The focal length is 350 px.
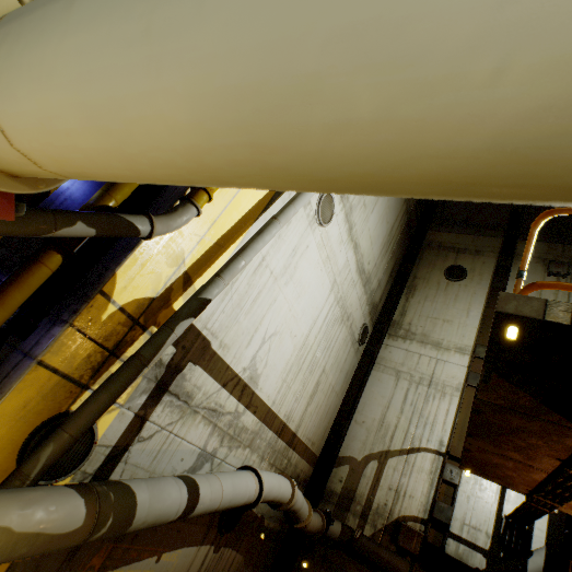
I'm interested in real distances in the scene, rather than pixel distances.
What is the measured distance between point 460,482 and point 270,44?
38.8ft

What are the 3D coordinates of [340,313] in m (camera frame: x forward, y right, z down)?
(10.22, 1.60, 0.82)

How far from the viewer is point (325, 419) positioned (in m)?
10.8

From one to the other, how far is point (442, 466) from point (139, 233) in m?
10.4

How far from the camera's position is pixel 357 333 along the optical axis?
11795 millimetres

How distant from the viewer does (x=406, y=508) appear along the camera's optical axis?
961 cm

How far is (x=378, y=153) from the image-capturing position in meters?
0.53

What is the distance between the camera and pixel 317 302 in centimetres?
880

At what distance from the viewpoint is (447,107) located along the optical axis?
437 mm

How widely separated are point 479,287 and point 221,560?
1194 cm

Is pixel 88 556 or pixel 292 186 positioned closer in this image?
pixel 292 186

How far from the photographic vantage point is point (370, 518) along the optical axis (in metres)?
9.71

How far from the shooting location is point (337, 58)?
47 centimetres

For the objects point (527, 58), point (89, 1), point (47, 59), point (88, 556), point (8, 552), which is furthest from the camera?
point (88, 556)

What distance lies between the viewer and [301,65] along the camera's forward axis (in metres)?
0.50

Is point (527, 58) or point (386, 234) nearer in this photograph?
point (527, 58)

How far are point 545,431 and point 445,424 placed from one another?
6.92m

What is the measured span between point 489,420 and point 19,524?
5338 mm

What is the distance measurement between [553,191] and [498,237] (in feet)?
52.9

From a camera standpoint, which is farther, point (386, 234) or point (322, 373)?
point (386, 234)

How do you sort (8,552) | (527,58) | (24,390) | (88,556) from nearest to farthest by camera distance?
(527,58), (8,552), (24,390), (88,556)

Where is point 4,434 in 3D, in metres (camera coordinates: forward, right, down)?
(3.41, -2.79, 1.48)

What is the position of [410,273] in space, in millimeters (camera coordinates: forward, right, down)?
(14515, 5155, -471)
